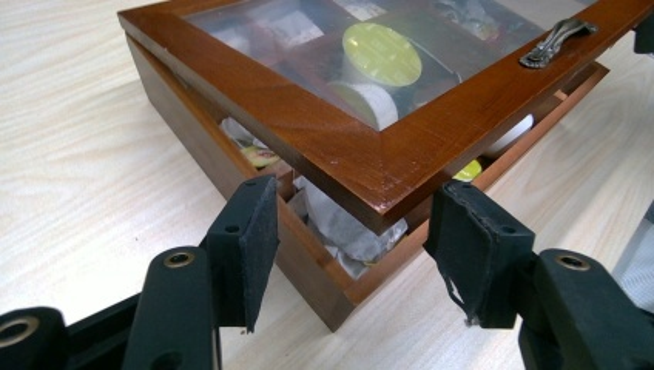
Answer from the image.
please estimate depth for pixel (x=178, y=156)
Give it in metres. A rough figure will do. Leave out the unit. 0.21
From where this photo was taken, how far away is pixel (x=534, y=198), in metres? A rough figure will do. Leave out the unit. 0.23
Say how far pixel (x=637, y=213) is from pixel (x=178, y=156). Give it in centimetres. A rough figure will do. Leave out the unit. 31
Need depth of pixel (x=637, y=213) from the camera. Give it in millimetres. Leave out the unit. 230
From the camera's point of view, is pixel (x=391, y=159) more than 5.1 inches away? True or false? false
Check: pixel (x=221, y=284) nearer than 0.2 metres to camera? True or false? true
